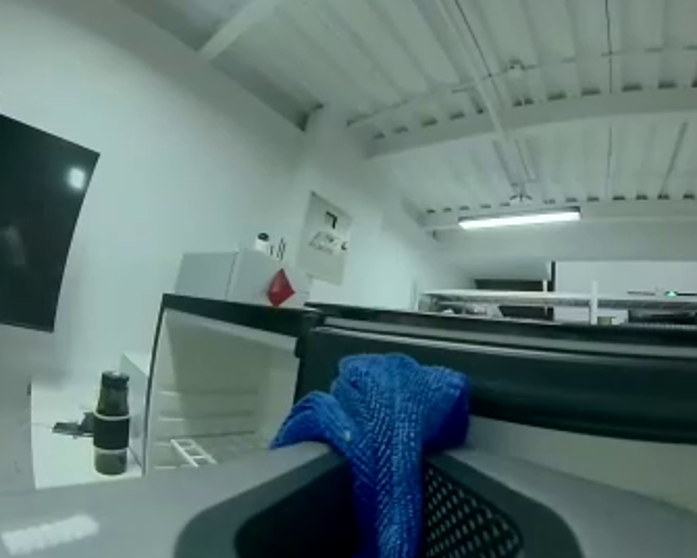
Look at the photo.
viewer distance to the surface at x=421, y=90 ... 199.6 cm
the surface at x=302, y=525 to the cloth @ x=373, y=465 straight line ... 2.7 cm
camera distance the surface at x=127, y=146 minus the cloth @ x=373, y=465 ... 141.1 cm
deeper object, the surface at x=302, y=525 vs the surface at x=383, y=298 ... the surface at x=383, y=298
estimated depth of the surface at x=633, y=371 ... 6.7 cm
